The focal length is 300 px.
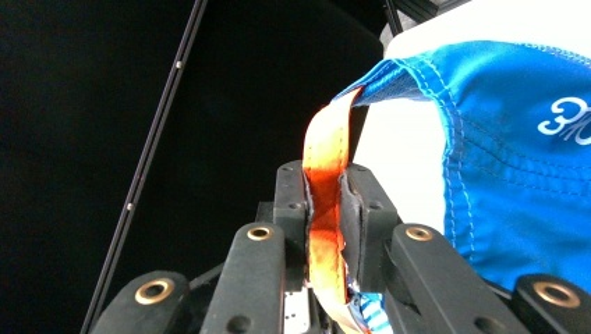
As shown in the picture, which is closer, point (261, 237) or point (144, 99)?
point (261, 237)

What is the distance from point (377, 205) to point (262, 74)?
3.867ft

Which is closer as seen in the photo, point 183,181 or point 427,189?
point 427,189

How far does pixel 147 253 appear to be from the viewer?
1090mm

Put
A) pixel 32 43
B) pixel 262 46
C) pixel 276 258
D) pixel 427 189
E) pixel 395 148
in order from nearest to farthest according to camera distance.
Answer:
pixel 276 258, pixel 427 189, pixel 395 148, pixel 32 43, pixel 262 46

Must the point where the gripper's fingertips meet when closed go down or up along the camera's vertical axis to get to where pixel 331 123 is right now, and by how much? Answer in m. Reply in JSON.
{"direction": "up", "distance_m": 0.023}

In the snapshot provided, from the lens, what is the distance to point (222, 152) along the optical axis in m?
1.163

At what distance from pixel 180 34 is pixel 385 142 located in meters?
0.855

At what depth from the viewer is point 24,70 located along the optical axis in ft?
2.967

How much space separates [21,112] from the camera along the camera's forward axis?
2.992 feet

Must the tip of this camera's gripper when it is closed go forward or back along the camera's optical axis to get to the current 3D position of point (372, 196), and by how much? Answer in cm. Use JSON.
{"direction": "back", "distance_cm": 2.5}

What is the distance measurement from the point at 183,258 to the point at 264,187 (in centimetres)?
41.1

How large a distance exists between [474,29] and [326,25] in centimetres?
90.9

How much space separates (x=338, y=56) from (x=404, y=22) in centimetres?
29.1

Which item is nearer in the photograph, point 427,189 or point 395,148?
point 427,189

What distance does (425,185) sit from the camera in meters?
0.461

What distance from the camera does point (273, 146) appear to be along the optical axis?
1.244 metres

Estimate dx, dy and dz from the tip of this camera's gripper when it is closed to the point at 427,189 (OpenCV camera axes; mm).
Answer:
(191, 29, 345)

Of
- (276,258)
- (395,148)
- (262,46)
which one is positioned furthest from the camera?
(262,46)

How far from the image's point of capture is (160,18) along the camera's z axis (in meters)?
1.026

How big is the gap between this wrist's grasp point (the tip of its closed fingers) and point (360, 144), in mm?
553

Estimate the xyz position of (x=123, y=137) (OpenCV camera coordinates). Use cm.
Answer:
(-58.0, -10.0, 101.9)

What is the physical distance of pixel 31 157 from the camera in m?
0.932

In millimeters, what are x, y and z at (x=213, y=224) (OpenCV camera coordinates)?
(-316, 227, 1183)

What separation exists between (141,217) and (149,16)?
69.4 centimetres

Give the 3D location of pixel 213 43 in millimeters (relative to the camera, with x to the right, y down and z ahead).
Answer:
(-297, -451, 1107)

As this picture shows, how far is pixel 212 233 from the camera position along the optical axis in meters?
1.185
